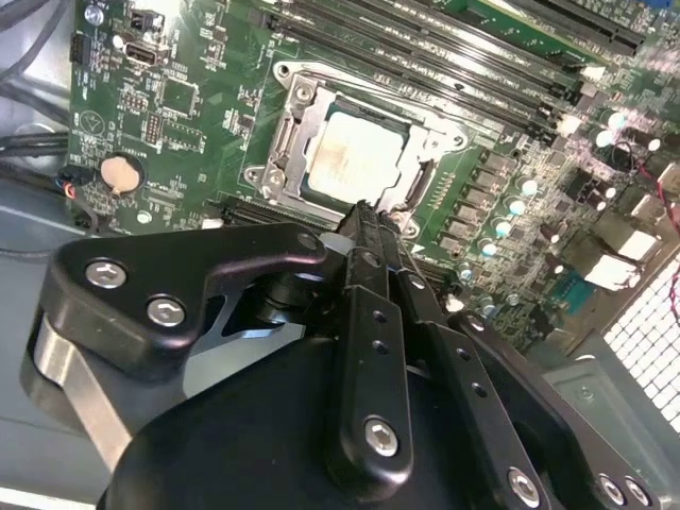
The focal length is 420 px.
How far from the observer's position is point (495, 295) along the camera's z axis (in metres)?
0.266

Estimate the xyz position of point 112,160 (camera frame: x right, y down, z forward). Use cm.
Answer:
(-11.7, -4.8, 21.8)

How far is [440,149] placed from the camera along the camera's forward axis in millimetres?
215

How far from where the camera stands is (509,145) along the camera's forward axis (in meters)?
0.217

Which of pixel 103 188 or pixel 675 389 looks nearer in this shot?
pixel 675 389

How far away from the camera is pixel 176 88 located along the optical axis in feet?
0.672

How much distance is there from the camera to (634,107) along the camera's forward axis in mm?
207

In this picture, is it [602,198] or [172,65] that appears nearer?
[172,65]

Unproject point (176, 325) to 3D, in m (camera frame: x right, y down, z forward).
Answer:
(-0.026, 0.012, 0.068)

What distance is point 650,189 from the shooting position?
215mm

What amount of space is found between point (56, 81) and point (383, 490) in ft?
0.828

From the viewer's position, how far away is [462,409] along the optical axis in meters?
0.076

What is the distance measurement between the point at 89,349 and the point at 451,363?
6.7 centimetres

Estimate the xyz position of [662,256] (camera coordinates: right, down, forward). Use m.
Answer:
(0.166, 0.002, 0.213)

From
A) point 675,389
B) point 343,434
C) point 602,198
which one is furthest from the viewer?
point 602,198

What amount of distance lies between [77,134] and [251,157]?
91 millimetres

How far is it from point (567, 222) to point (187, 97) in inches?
8.53

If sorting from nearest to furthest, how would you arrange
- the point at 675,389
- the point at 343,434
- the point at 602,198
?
1. the point at 343,434
2. the point at 675,389
3. the point at 602,198

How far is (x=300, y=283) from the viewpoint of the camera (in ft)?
0.352

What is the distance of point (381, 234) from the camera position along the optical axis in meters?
0.148

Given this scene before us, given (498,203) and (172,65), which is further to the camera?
(498,203)

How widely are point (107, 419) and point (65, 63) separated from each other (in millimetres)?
219

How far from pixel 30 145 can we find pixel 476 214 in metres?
0.250
